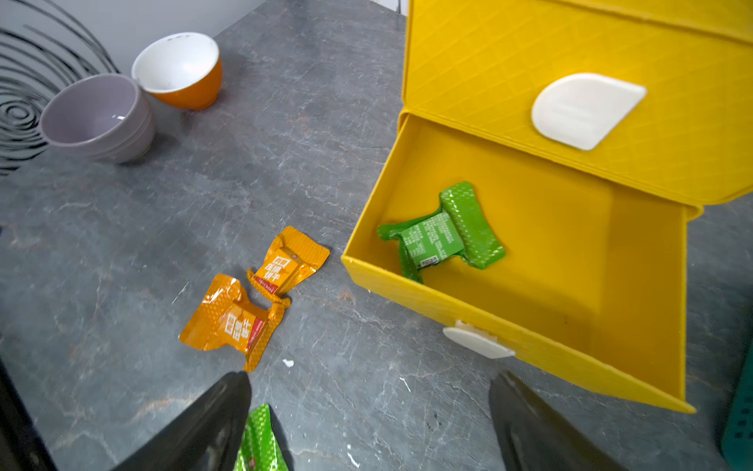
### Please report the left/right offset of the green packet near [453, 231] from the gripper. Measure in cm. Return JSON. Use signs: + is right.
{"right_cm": 6.4}

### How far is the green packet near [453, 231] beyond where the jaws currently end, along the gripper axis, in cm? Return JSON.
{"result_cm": 12.2}

